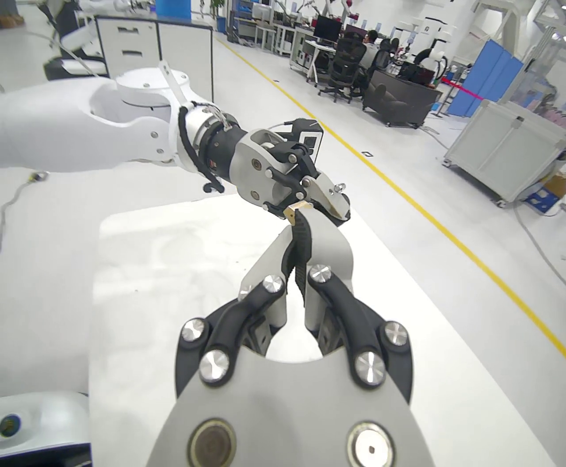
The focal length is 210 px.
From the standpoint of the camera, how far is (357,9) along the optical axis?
17.568 ft

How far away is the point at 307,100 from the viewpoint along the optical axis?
354.0 cm

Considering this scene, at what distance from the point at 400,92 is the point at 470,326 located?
3263 millimetres

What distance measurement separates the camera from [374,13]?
17.585 ft

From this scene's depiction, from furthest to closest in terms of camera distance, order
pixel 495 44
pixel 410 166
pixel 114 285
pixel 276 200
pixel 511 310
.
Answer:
1. pixel 495 44
2. pixel 410 166
3. pixel 511 310
4. pixel 114 285
5. pixel 276 200

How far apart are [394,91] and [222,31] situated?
16.855 feet

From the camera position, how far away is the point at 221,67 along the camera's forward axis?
4.029 meters

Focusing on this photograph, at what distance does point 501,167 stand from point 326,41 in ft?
12.391

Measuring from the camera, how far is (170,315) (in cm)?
33.8

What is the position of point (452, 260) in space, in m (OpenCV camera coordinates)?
(1.229, 0.279, 1.533)

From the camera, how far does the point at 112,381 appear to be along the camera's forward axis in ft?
0.867

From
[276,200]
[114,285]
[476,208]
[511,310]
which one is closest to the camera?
[276,200]

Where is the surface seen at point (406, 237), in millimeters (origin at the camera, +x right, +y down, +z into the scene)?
(923, 107, 1618)

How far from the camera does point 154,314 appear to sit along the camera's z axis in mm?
334

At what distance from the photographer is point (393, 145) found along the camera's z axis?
2.841 meters

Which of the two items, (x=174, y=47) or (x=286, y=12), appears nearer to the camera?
(x=174, y=47)

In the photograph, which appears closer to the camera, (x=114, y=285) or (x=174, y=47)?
(x=114, y=285)

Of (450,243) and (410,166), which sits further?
(410,166)

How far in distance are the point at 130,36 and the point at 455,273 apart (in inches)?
116.09

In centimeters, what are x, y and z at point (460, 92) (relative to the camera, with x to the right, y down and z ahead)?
(420.9, -319.4, 482.2)

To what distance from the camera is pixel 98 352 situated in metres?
0.283

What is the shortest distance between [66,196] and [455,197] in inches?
133.79

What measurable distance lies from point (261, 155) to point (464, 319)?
162.1 centimetres
